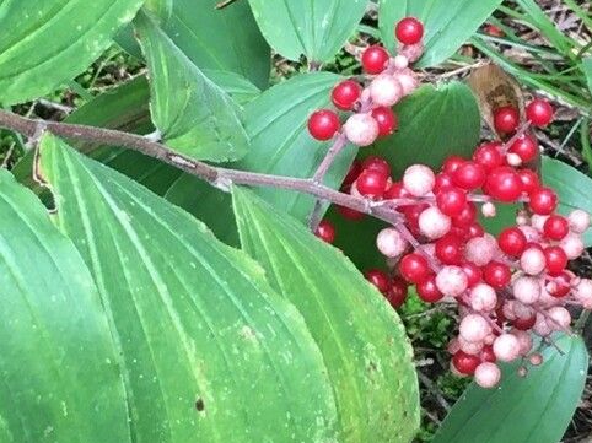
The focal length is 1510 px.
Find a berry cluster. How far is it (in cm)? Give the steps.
Pixel: (453, 221)
Edges: (365, 52), (538, 361)
Span in the image = sqrt((538 - 365)**2 + (361 - 52)**2) = 354 px
Actual span ~ 8.8 cm
Distance from the camera = focal length * actual span / span in the image = 1510 * 8.8 / 354 = 37.5 cm
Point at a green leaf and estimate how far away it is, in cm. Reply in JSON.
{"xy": [210, 423], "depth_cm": 32.9}
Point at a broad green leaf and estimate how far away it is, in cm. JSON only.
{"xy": [355, 384], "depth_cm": 35.7}
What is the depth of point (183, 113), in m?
0.367
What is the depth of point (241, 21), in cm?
44.1
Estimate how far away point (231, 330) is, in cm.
33.5
